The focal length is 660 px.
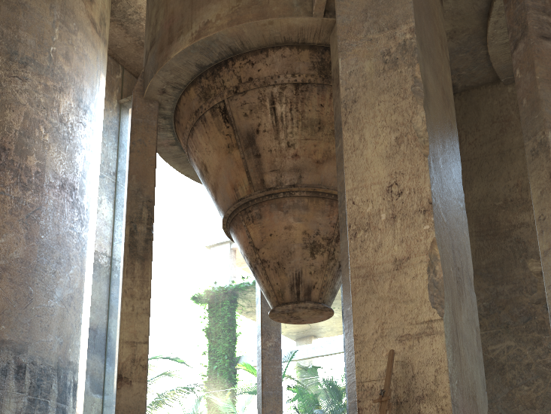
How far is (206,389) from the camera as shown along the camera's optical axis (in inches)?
1686

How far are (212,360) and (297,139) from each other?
37.6 m

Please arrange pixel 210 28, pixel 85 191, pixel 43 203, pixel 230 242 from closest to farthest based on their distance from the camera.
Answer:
1. pixel 210 28
2. pixel 43 203
3. pixel 85 191
4. pixel 230 242

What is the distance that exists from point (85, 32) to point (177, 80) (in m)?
4.74

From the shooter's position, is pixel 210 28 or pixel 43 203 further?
pixel 43 203

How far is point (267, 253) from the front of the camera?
26.4 feet

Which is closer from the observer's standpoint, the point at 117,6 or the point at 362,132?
the point at 362,132

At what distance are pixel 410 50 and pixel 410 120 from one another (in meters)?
0.57

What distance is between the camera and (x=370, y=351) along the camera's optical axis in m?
4.28

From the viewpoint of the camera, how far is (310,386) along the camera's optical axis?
4373 centimetres

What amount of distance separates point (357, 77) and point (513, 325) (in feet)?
12.2

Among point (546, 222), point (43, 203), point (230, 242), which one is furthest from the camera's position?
point (230, 242)

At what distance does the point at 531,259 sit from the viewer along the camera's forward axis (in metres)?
7.54

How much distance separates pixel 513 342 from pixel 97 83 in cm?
885

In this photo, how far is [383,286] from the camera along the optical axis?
443 centimetres

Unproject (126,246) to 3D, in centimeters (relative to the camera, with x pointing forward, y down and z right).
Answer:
(783, 46, -174)

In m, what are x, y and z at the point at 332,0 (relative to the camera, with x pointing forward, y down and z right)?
(7.54, -2.16, 0.61)

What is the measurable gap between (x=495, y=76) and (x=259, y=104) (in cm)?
305

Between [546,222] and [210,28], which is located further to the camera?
[210,28]

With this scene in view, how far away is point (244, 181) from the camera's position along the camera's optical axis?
26.7ft

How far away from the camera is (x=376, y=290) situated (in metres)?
4.44

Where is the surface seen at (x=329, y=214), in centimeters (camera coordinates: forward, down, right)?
(799, 9, 65)

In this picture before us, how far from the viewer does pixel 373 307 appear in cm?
440
